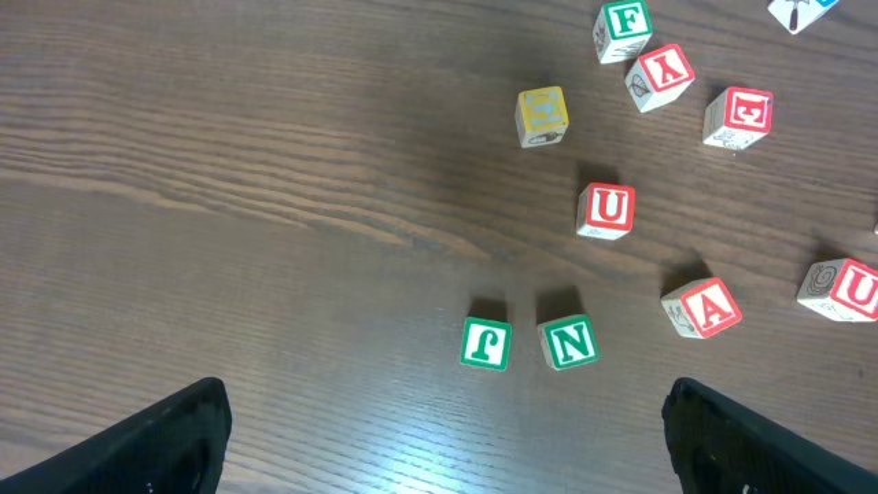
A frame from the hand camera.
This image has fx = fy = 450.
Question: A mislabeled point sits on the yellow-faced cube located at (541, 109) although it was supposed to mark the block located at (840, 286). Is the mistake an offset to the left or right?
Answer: left

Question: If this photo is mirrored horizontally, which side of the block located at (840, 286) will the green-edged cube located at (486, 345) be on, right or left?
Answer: right

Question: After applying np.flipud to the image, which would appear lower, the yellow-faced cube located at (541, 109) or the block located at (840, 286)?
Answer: the yellow-faced cube

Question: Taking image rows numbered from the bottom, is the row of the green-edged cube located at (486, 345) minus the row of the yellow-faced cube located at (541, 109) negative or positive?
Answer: negative

